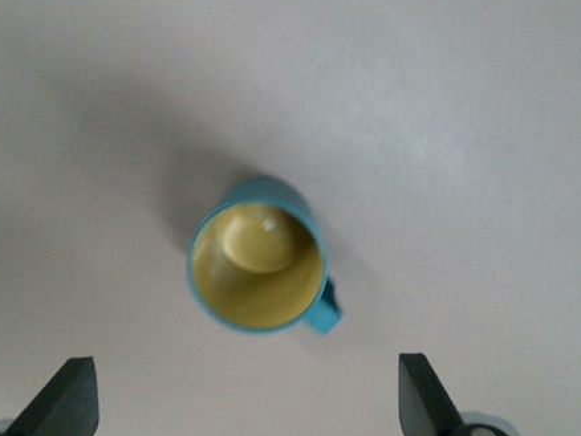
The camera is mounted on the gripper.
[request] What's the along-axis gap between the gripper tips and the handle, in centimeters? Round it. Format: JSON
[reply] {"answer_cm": 14}
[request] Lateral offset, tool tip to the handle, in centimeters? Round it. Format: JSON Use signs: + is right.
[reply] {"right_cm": 4}
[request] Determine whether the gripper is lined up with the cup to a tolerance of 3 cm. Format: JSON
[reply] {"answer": true}
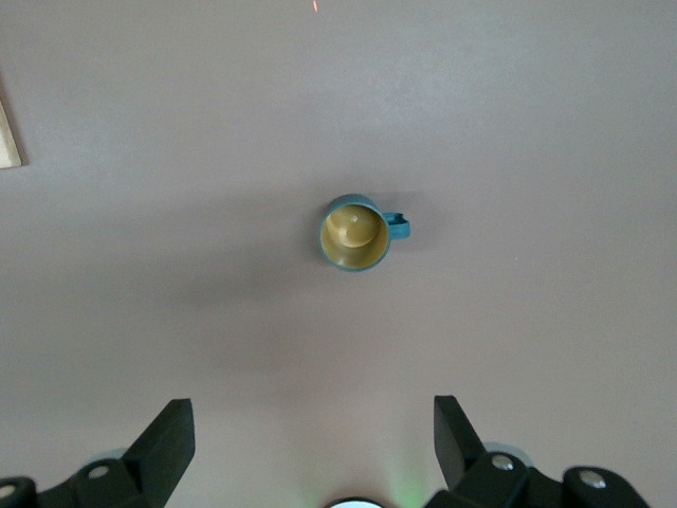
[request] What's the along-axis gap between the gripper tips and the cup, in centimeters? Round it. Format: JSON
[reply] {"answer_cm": 38}
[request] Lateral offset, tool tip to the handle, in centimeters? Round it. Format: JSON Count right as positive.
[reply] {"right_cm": 8}
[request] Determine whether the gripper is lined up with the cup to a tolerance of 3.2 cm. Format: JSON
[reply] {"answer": false}
